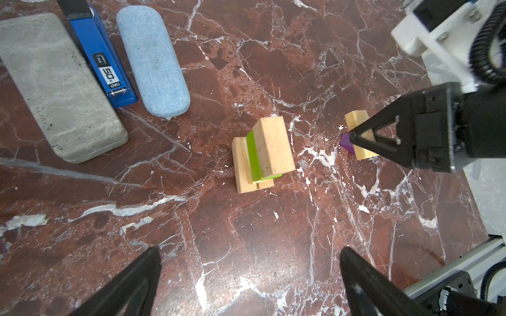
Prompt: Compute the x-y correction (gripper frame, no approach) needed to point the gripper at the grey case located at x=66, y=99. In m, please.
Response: Left 0.206 metres and up 0.053 metres.

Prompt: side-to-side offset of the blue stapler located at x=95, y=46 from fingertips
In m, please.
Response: Left 0.183 metres.

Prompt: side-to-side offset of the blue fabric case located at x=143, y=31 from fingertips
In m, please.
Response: Left 0.144 metres.

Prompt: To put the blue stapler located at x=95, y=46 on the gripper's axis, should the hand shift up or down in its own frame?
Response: Up.

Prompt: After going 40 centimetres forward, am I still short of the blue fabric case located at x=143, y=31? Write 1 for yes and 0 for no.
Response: 0

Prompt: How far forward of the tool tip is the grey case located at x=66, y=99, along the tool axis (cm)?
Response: 14.6 centimetres.

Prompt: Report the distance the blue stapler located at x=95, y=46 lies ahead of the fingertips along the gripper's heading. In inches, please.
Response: 7.3 inches.

